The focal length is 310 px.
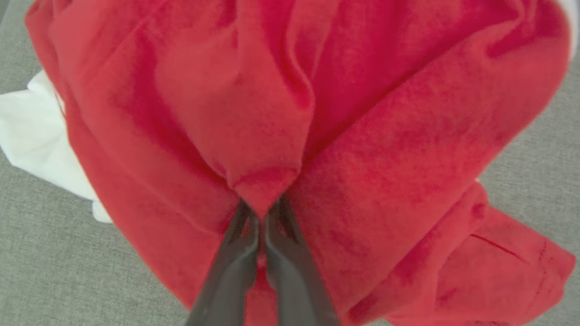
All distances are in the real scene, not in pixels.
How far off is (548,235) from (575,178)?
0.030 meters

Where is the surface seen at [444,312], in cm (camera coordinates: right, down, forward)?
(6.1, 6.0, 12.7)

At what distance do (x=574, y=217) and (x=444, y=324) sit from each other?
0.077 metres

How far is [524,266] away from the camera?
0.431 feet

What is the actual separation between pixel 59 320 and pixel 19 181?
72 mm

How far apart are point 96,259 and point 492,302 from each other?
0.174 metres

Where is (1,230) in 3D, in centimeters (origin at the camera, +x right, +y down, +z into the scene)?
(-14.6, 3.5, 13.8)

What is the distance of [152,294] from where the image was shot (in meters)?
0.136

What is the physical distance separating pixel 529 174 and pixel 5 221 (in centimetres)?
25.1

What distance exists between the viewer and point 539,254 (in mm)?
133

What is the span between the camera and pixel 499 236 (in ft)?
0.429

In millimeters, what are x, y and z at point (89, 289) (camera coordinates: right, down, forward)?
(-95, 60, 136)

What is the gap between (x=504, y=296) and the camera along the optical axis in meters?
0.131

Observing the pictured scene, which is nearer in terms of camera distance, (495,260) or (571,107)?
(495,260)

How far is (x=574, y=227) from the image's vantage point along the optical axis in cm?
14.5

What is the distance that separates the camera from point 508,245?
0.131 metres

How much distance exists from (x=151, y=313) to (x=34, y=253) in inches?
2.62

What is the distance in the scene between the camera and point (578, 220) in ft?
0.476

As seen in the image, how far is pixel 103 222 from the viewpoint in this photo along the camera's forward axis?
139 mm
